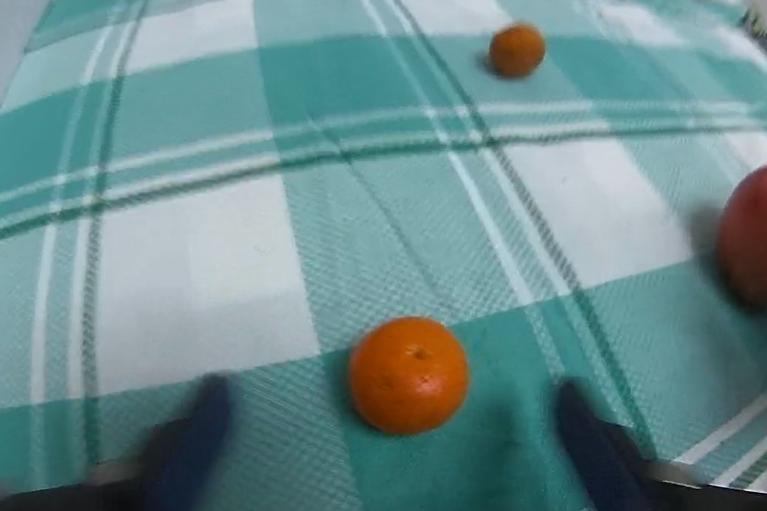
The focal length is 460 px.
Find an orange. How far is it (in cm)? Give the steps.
Position in the image: (410, 375)
Edges: (350, 387), (467, 364)
Size in the image = √((467 − 350)² + (387 − 364)²) = 119 px
True size ≈ 3.1 cm
Distance from the camera = focal length × true size ÷ size in the image = 460 × 3.1 ÷ 119 = 12.0 cm
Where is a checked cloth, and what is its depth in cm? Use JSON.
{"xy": [233, 164], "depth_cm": 17.7}
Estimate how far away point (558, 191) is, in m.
0.19
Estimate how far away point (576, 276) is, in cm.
16.3
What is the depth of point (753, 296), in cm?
15.3
